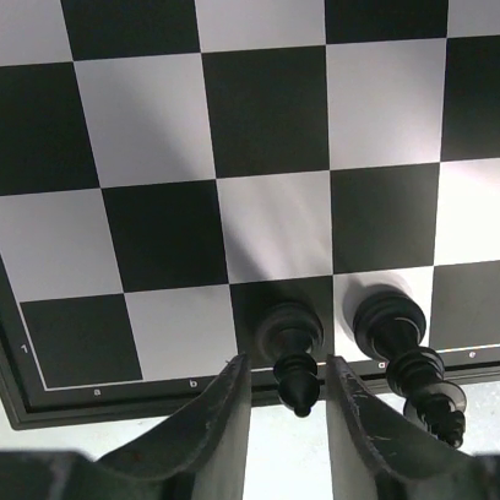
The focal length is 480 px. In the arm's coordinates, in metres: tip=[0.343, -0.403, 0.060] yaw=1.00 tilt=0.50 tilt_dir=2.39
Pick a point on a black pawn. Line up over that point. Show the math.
Black pawn: pixel (291, 333)
Going straight down, the gripper lands at: (287, 354)
Gap right in the picture ~ 0.003 m
Gap up in the picture ~ 0.003 m
Picture right, in the arm's axes = (cos(yaw), sin(yaw)) = (cos(1.00), sin(1.00)) = (0.540, 0.841)
Picture up, in the arm's axes = (-sin(yaw), cos(yaw)) = (-0.841, 0.540)
Move = gap right * picture right + gap up * picture up = 0.003 * (0.540, 0.841) + 0.003 * (-0.841, 0.540) = (-0.001, 0.004) m
New position = tip + move = (0.343, -0.403) + (-0.001, 0.004) = (0.342, -0.399) m
Distance to move = sqrt((-0.001)**2 + 0.004**2) = 0.004 m
Lined up before moving (within 0.02 m)? 0.004 < 0.02, so yes
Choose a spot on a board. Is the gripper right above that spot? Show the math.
Board: pixel (157, 170)
Going straight down, the gripper lands at: (287, 354)
Gap right in the picture ~ -0.037 m
Gap up in the picture ~ 0.054 m
Picture right, in the arm's axes = (cos(yaw), sin(yaw)) = (cos(1.00), sin(1.00)) = (0.540, 0.841)
Picture up, in the arm's axes = (-sin(yaw), cos(yaw)) = (-0.841, 0.540)
Move = gap right * picture right + gap up * picture up = -0.037 * (0.540, 0.841) + 0.054 * (-0.841, 0.540) = (-0.065, -0.002) m
New position = tip + move = (0.343, -0.403) + (-0.065, -0.002) = (0.278, -0.405) m
Distance to move = sqrt((-0.065)**2 + (-0.002)**2) = 0.065 m
Lined up (within 0.02 m)? 0.065 >= 0.02, so no
